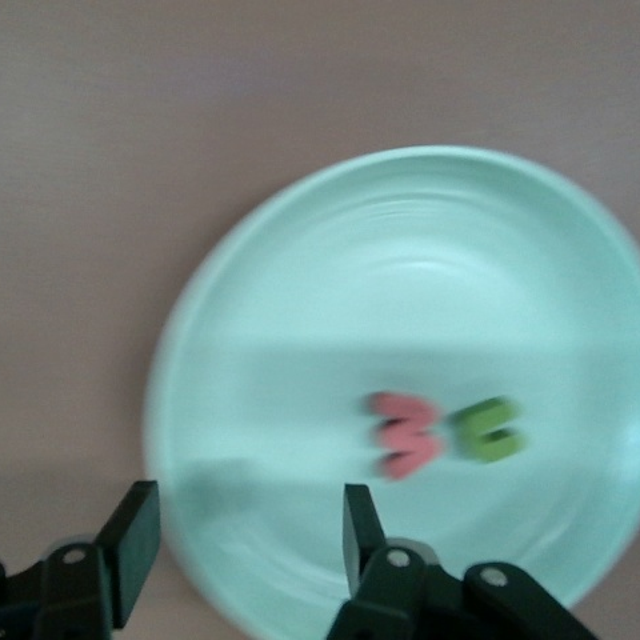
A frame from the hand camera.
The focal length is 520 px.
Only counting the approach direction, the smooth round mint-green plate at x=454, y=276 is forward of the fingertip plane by 4.4 cm.
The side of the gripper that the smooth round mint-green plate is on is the right.
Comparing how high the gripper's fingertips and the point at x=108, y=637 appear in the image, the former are higher.
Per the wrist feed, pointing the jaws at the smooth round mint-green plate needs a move up.
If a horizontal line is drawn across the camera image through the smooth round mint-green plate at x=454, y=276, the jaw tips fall below it.
